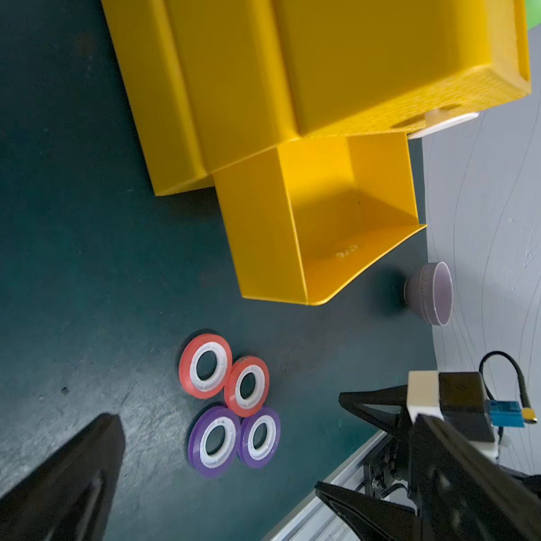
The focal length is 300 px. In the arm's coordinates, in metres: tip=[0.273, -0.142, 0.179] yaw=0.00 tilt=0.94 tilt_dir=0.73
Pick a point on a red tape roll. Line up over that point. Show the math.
Red tape roll: at (250, 365)
Where the gripper would land: (99, 357)
Gap right in the picture ≈ 0.135 m
Gap up in the picture ≈ -0.024 m
Picture right, in the arm's axes = (cos(yaw), sin(yaw)) = (cos(0.00), sin(0.00)) = (1.000, 0.000)
Picture up, in the arm's axes = (-sin(yaw), cos(yaw)) = (0.000, 1.000)
Move = gap right · picture right + gap up · picture up = 0.135 · (1.000, 0.000) + (-0.024) · (0.000, 1.000) = (0.135, -0.024) m
Goal = tip + move = (0.273, -0.142) + (0.135, -0.024) = (0.408, -0.166) m
Distance to move = √(0.135² + (-0.024)²) = 0.137 m
Lined up before the move (within 0.02 m)? 0.137 ≥ 0.02, so no
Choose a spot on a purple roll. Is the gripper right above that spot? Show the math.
Purple roll: at (253, 455)
Where the gripper would land: (99, 357)
Gap right in the picture ≈ 0.144 m
Gap up in the picture ≈ -0.108 m
Picture right, in the arm's axes = (cos(yaw), sin(yaw)) = (cos(0.00), sin(0.00)) = (1.000, 0.000)
Picture up, in the arm's axes = (-sin(yaw), cos(yaw)) = (0.000, 1.000)
Move = gap right · picture right + gap up · picture up = 0.144 · (1.000, 0.000) + (-0.108) · (0.000, 1.000) = (0.144, -0.108) m
Goal = tip + move = (0.273, -0.142) + (0.144, -0.108) = (0.417, -0.250) m
Distance to move = √(0.144² + (-0.108)²) = 0.180 m
Lined up (within 0.02 m)? 0.180 ≥ 0.02, so no
